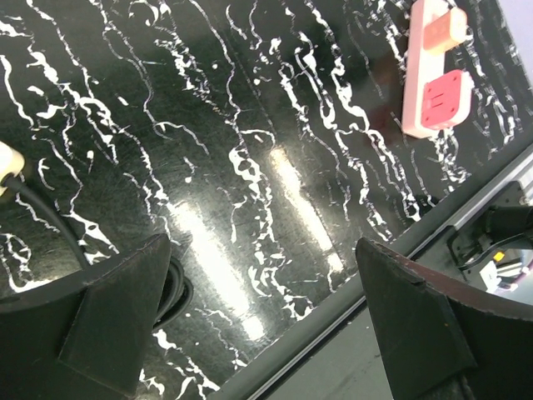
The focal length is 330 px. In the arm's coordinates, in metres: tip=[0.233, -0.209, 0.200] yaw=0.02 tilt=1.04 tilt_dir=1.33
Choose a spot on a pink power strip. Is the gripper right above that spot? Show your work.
Pink power strip: at (437, 97)
Going straight down, the gripper lands at: (187, 242)
Gap right in the image: about 0.294 m
Gap up in the image: about 0.184 m
Image right, in the arm's axes = (cos(yaw), sin(yaw)) = (cos(0.02), sin(0.02)) = (1.000, 0.020)
Image up, in the arm's axes = (-sin(yaw), cos(yaw)) = (-0.020, 1.000)
Move = gap right * image right + gap up * image up = 0.294 * (1.000, 0.020) + 0.184 * (-0.020, 1.000) = (0.290, 0.190) m
Goal = tip + move = (0.233, -0.209) + (0.290, 0.190) = (0.523, -0.019) m
Length of the move = sqrt(0.290^2 + 0.190^2) = 0.347 m
Lined up (within 0.02 m)? 0.347 >= 0.02, so no
